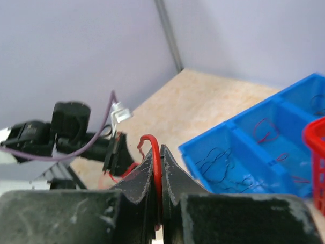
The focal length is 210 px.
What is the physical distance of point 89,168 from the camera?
0.77 metres

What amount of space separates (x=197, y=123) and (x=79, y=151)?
1.464ft

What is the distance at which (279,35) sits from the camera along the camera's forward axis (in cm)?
65.4

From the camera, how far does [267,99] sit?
1.907ft

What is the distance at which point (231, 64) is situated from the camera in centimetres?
86.7

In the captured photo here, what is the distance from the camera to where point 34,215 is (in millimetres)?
31

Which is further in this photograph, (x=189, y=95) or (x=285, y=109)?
(x=189, y=95)

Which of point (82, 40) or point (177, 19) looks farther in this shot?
point (177, 19)

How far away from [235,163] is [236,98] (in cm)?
29.8

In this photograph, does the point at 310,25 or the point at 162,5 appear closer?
the point at 310,25

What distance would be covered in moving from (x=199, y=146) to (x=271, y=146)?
21.6 centimetres

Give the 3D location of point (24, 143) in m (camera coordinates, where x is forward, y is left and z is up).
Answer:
(0.412, 0.272, -0.042)

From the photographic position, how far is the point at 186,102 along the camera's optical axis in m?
0.87

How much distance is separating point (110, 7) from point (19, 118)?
51.9 cm

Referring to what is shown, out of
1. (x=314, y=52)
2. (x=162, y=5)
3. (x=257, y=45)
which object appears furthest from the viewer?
(x=162, y=5)

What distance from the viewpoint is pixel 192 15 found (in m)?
0.84

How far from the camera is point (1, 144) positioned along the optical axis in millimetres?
411

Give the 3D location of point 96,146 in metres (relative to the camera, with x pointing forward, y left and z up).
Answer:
(0.453, 0.142, -0.051)

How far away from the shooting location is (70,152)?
44.9cm

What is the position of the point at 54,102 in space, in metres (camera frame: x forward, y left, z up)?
(0.777, 0.398, 0.072)

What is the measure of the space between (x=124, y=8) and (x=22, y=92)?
0.49m

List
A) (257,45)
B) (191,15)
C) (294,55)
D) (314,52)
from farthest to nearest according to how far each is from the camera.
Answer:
(191,15) → (257,45) → (294,55) → (314,52)

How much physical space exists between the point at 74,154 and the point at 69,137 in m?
0.04
